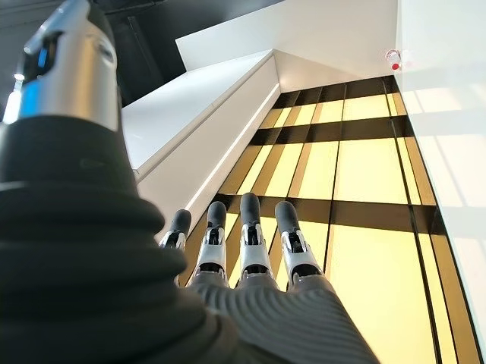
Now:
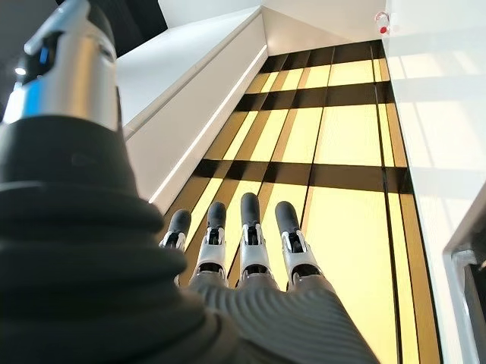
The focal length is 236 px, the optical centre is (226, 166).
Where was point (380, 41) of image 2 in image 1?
[392, 76]
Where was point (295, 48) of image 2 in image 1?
[306, 85]
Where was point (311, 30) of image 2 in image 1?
[322, 69]
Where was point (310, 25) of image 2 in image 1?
[320, 64]
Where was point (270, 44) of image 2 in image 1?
[282, 82]
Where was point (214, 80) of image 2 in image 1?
[229, 117]
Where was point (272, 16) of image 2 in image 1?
[284, 57]
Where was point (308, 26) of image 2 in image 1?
[319, 65]
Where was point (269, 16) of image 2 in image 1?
[281, 57]
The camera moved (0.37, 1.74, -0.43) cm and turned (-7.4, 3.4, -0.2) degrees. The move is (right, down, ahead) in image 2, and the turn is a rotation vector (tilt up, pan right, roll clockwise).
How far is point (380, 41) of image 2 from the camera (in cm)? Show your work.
Same point in image 1: (392, 76)
Lens distortion: too large to triangulate
Estimated depth ≈ 140.5 cm
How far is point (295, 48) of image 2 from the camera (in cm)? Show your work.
Same point in image 1: (306, 85)
Lens distortion: small
Without the rotation = (306, 85) rotated by (7.4, -3.4, 0.2) degrees = (295, 51)
Parallax in y = 51 − 48 = 3 px, too small to triangulate
Estimated depth ≈ 164.1 cm
